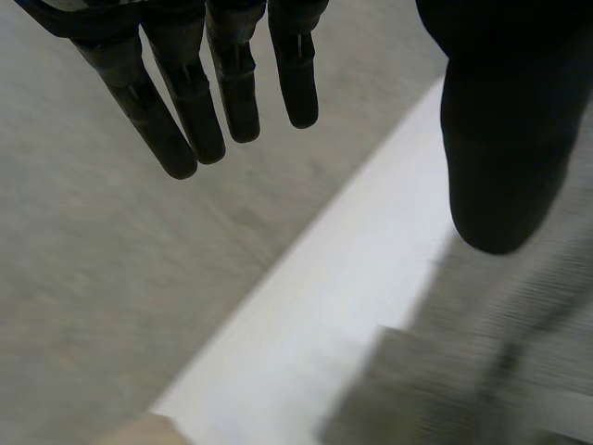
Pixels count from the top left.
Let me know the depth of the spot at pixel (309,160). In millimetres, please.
Relative to the camera, the spot at pixel (309,160) sits at a depth of 747 millimetres.
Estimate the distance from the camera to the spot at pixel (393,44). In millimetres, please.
The spot at pixel (393,44) lies at roughly 870 millimetres from the camera.
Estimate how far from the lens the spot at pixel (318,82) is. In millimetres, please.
The range from the camera to the spot at pixel (318,82) is 760 millimetres.
